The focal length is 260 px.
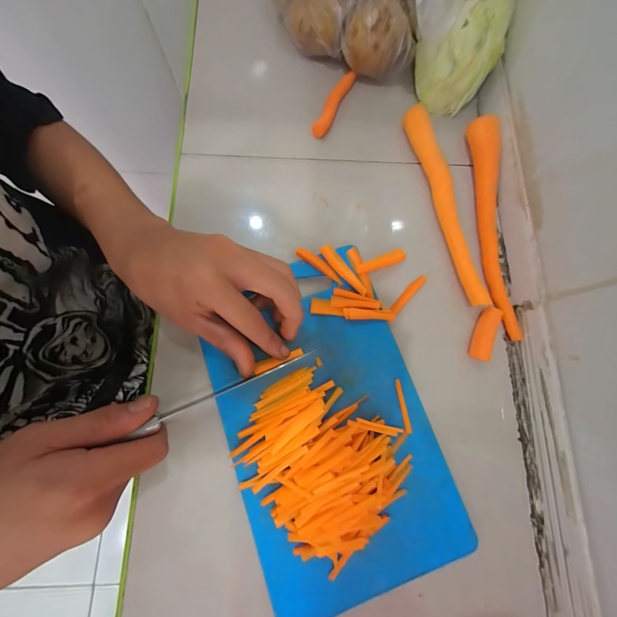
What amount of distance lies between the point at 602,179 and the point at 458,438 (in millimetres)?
208

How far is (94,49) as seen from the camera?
1.258 feet

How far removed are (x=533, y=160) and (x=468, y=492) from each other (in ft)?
0.896

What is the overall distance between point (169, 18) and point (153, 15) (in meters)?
0.019

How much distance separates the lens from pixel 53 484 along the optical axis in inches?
5.09

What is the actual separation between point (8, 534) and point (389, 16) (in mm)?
431

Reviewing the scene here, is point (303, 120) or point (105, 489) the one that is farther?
point (303, 120)

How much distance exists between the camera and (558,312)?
0.195 meters

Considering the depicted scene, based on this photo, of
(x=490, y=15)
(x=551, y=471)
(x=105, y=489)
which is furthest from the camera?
(x=490, y=15)

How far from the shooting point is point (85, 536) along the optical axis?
0.140 metres

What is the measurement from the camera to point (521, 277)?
0.227 meters

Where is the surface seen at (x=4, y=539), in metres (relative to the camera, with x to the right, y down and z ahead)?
(-0.141, 0.108, 0.122)

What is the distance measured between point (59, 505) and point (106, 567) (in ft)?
3.851

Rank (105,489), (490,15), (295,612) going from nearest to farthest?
(105,489)
(295,612)
(490,15)

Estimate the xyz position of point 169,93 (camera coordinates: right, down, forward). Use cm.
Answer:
(-22.8, -35.3, 43.1)

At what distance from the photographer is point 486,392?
0.718ft

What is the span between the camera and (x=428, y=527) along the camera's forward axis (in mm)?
185

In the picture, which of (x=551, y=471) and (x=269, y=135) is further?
(x=269, y=135)

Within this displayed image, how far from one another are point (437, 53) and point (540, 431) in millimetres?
340

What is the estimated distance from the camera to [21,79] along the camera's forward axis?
39.5 centimetres

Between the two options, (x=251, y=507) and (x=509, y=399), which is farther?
(x=509, y=399)

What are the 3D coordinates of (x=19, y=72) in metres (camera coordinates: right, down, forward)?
(-0.428, -0.349, 0.389)

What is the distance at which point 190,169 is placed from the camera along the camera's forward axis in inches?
9.83
